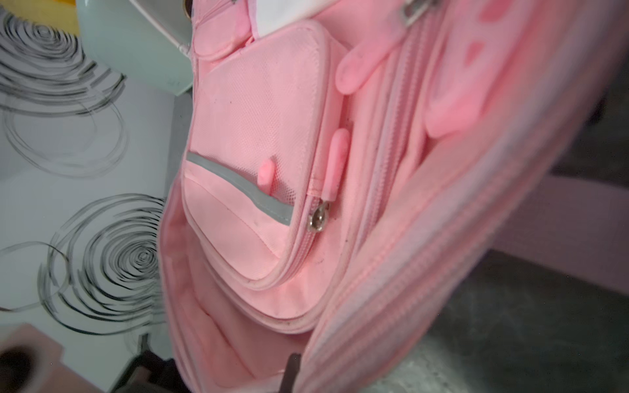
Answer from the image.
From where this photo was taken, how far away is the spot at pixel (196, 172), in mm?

180 mm.

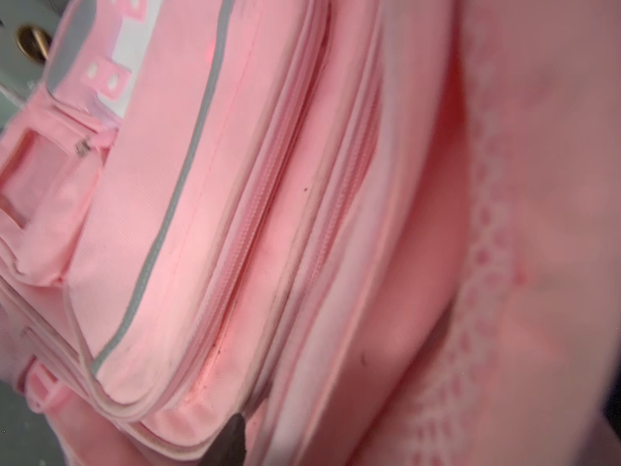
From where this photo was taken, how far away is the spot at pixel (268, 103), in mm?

94 mm.

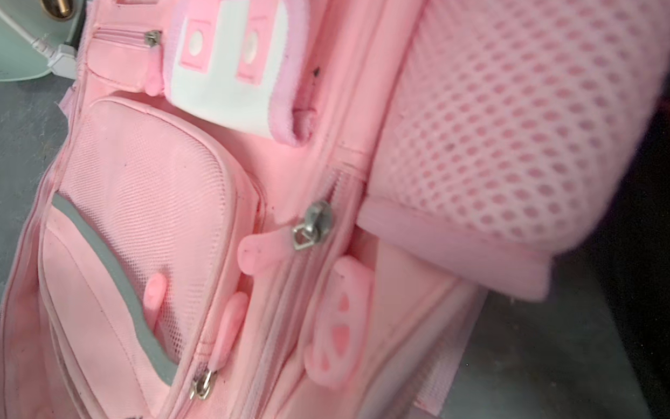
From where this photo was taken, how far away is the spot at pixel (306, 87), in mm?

104 mm.

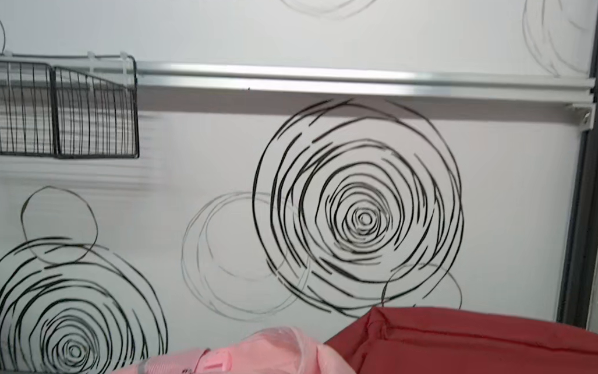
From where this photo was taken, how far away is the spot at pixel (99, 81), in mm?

617 mm.

